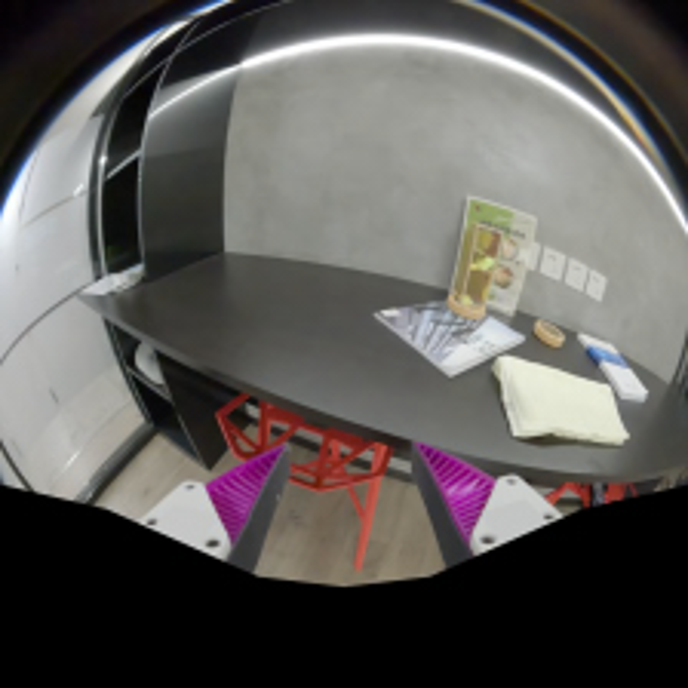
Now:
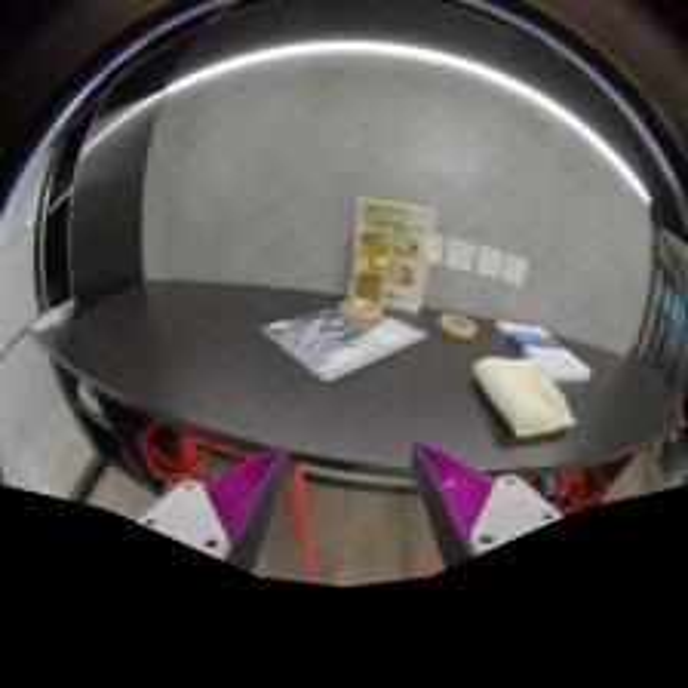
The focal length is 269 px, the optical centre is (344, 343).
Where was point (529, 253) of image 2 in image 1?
[609, 271]
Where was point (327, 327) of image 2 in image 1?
[438, 320]
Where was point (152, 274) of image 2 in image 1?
[233, 247]
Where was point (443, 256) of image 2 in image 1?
[539, 263]
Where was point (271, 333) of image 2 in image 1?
[386, 320]
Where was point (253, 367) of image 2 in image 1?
[374, 354]
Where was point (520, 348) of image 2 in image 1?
[598, 363]
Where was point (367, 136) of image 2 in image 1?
[471, 135]
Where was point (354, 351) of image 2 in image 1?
[469, 348]
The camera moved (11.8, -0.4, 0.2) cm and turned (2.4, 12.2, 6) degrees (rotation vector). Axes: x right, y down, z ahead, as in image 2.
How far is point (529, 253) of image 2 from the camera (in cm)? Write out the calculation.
Same point in image 1: (609, 271)
Lens distortion: too large to triangulate
Depth by eye ≈ 69.2 cm
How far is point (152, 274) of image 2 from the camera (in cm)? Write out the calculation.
Same point in image 1: (233, 247)
Lens distortion: too large to triangulate
Depth by eye ≈ 89.5 cm
